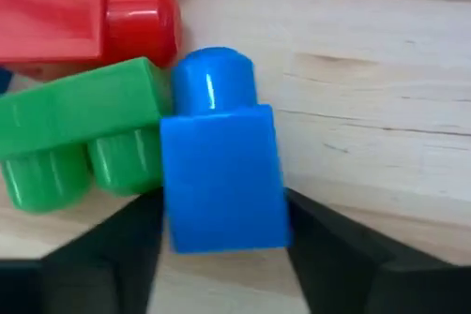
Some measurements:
To stack the blue block located at (220, 155) on top of the red block located at (76, 19), which way across the picture must the blue block located at (220, 155) be moved, left or right?
Answer:
Left.
Sweeping your gaze down the frame from its upper edge, which would you notice first, the blue block located at (220, 155) or the red block located at (76, 19)?
Answer:
The red block.
For an arm entering from the left edge of the camera's view, which of the blue block located at (220, 155) or the red block located at (76, 19) is first in line?
Answer:
The red block.
